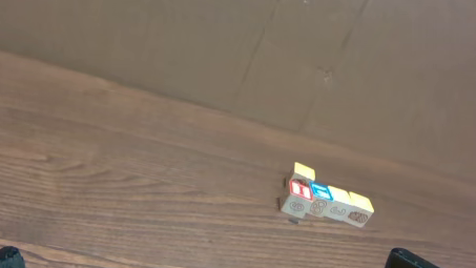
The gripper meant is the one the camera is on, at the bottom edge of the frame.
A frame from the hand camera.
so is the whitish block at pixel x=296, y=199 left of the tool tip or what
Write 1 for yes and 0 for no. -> 0
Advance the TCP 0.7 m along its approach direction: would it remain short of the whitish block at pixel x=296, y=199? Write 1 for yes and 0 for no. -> 0
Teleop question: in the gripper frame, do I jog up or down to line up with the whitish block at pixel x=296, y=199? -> down
